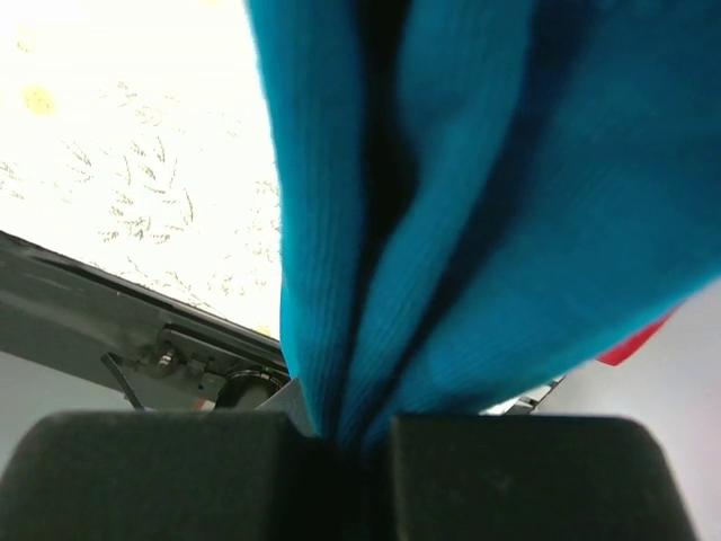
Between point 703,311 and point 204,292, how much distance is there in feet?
1.281

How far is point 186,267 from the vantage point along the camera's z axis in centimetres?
35.7

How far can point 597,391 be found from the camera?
40.0 cm

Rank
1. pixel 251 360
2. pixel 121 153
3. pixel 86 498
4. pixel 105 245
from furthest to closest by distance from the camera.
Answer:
pixel 251 360, pixel 105 245, pixel 121 153, pixel 86 498

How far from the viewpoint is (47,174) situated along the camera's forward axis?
1.051 ft

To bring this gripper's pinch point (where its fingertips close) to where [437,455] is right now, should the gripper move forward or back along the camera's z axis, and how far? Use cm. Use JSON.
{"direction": "back", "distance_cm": 11.8}

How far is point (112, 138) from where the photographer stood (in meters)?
0.305

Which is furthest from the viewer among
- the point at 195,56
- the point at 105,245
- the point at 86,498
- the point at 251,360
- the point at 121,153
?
the point at 251,360

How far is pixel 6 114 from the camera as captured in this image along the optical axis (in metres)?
0.300

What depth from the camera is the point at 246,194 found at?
32.3cm

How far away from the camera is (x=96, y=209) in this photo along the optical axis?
1.093 ft

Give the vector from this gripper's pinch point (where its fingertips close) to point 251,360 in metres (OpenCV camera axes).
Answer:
(-0.098, 0.058, 0.252)

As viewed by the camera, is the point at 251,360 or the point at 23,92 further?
the point at 251,360

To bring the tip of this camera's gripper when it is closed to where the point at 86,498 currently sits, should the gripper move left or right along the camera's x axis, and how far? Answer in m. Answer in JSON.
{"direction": "left", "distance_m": 0.018}

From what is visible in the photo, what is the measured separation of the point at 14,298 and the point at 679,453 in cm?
54.3

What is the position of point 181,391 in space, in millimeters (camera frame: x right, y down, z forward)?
(-173, 112, 426)

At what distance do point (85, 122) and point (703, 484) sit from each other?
48.3cm

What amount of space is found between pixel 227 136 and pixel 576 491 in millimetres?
312

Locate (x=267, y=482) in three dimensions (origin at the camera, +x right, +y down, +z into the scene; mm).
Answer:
(-7, 15, 32)

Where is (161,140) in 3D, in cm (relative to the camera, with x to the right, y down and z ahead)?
(-13.8, -9.4, 30.5)

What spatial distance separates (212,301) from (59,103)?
0.579ft

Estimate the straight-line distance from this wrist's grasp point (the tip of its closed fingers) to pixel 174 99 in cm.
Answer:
23.1

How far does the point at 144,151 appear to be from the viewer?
0.309 m

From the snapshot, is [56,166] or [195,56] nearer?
[195,56]

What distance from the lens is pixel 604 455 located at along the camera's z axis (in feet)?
0.104

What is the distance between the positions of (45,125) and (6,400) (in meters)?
0.307

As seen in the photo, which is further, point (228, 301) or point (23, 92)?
point (228, 301)
